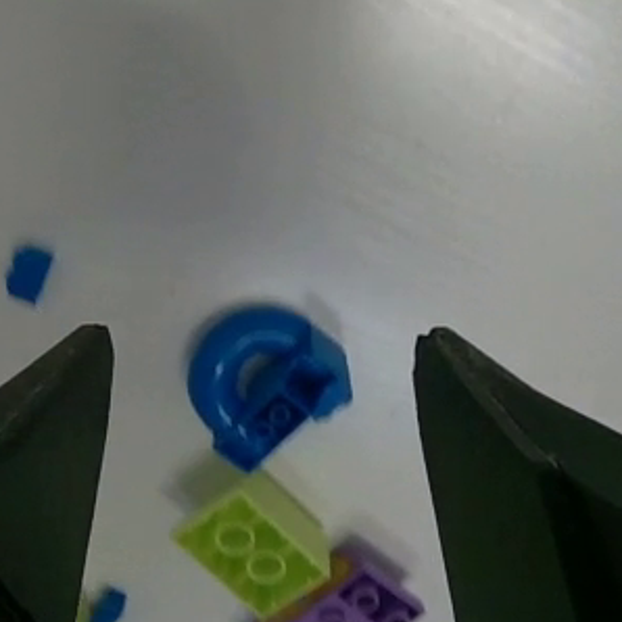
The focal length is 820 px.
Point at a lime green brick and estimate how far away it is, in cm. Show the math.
Location: (257, 539)
Opposite edges: (224, 581), (301, 505)
Apparent size = sqrt((301 - 224)^2 + (581 - 505)^2) = 108 px
Actual size: about 3.6 cm
Distance from the camera = focal length * actual size / apparent size = 820 * 3.6 / 108 = 27.3 cm
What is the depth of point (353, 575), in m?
0.284
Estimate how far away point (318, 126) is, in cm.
24.4
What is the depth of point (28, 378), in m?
0.116
